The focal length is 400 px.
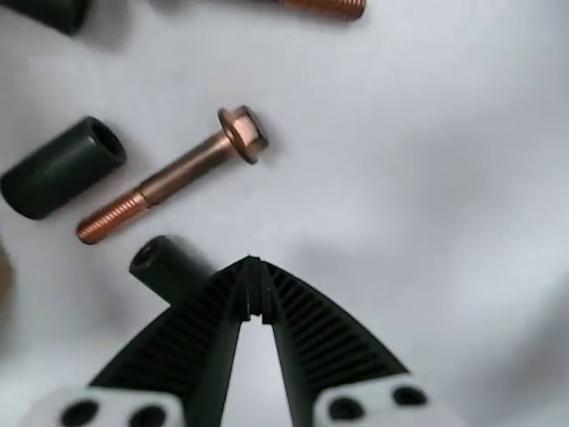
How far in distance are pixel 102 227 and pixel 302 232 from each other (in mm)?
76

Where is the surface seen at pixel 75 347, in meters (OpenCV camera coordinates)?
(-0.089, 0.057, 0.171)

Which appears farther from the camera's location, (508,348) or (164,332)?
(508,348)

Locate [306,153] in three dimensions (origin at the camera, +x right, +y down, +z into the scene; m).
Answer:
(0.008, -0.023, 0.152)

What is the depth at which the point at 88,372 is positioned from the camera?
0.178m

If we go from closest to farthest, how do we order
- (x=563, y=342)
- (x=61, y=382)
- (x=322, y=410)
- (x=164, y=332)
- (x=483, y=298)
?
(x=322, y=410) < (x=164, y=332) < (x=61, y=382) < (x=483, y=298) < (x=563, y=342)

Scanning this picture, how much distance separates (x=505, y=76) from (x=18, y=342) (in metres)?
0.220

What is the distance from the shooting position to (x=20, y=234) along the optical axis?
0.481 ft

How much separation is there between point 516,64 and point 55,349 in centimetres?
21.7

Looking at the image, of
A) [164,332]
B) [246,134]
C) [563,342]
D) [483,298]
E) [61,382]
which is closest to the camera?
[164,332]

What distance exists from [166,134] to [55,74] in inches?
1.48

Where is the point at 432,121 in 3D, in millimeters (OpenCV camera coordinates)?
(57, -36, 155)

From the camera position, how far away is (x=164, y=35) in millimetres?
128

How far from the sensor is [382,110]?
15.0 centimetres

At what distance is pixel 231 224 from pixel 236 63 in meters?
0.060

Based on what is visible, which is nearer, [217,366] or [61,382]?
[217,366]

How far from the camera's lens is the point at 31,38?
122 mm

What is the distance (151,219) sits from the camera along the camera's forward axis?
0.502 ft

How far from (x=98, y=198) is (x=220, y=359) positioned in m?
0.083

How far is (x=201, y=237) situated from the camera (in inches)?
6.28

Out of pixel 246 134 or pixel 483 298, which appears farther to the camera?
pixel 483 298

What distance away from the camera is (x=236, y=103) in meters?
0.140

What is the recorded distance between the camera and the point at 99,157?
0.128 m
